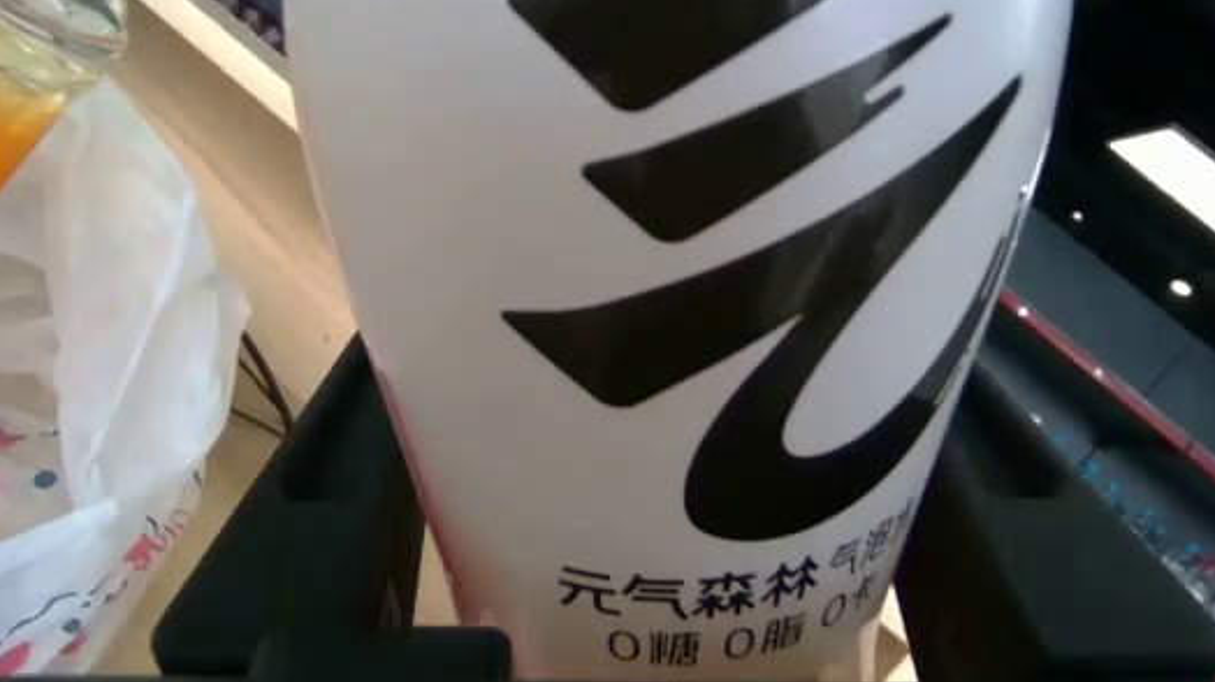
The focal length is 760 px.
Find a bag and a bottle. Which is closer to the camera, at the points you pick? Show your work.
Bag: at (38, 427), depth ≈ 29.9 cm
Bottle: at (675, 100), depth ≈ 5.0 cm
Compare the depths: 5.0 < 29.9
Answer: bottle
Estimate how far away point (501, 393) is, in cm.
6.4
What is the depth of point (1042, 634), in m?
0.064
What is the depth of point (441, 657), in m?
0.061
